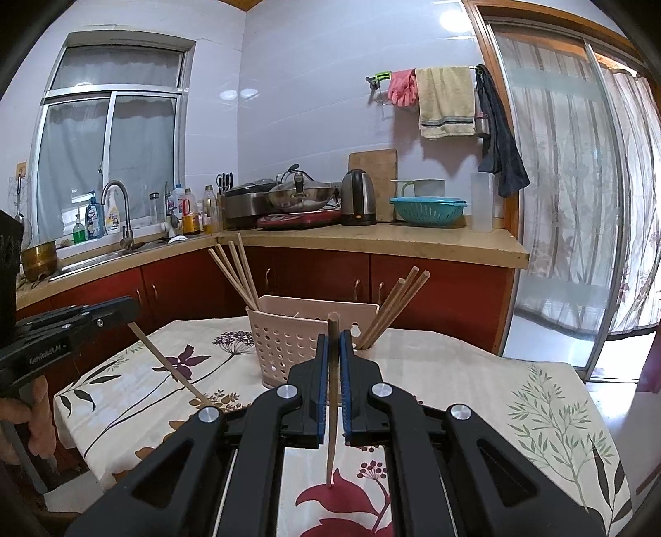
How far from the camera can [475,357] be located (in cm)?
42.1

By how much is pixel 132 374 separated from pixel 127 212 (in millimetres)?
1021

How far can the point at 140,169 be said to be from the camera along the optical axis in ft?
3.939

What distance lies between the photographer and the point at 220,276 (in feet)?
3.497

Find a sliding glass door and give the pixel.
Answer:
(558, 207)

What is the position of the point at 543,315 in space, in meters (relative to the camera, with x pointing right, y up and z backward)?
(1.124, -0.200, -1.002)

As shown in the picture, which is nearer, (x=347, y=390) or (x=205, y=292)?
(x=347, y=390)

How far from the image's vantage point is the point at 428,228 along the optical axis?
2.770ft

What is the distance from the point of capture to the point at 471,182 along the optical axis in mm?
739

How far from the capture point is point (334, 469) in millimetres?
235

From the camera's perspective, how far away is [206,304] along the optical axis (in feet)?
3.334

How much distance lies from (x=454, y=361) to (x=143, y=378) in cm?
60.9

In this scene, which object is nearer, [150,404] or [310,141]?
[150,404]

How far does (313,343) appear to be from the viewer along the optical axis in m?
0.321

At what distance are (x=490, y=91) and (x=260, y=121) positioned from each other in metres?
1.416

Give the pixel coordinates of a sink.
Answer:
[100,260]

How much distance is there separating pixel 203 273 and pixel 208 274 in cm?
2.2

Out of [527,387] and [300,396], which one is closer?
[300,396]

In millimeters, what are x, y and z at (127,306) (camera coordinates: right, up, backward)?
(-155, -21, -143)
